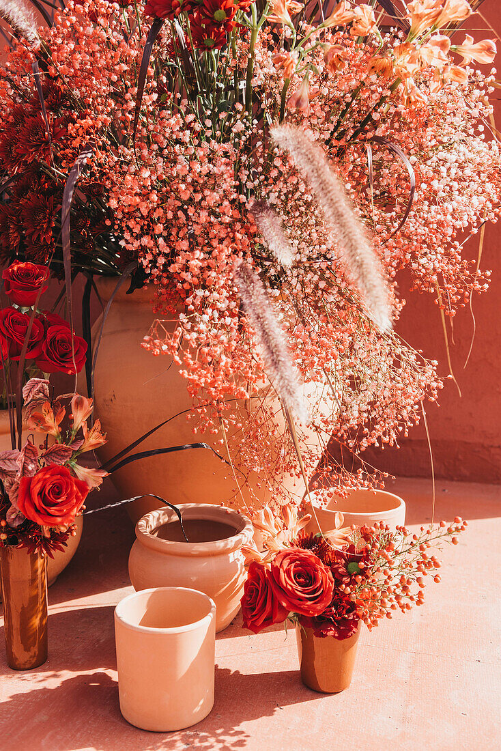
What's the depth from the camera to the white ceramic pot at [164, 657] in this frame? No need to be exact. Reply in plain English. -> The distance from the camera to the white ceramic pot at [164, 657] is 93 cm.
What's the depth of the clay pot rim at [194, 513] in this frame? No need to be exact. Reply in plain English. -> The distance from the camera to the clay pot rim at [194, 513] is 120 cm.
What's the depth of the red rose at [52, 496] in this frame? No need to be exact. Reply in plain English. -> The distance from the camera to the red rose at [52, 496] is 96 cm.
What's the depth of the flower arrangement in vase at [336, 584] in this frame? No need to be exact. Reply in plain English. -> The distance from the camera to the flower arrangement in vase at [336, 584] is 99 cm.
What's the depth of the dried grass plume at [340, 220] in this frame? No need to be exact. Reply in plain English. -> The distance from the camera to the dried grass plume at [340, 220] is 89 cm.
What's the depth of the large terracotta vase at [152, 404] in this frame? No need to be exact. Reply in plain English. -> The distance from the camera to the large terracotta vase at [152, 404] is 124 cm.
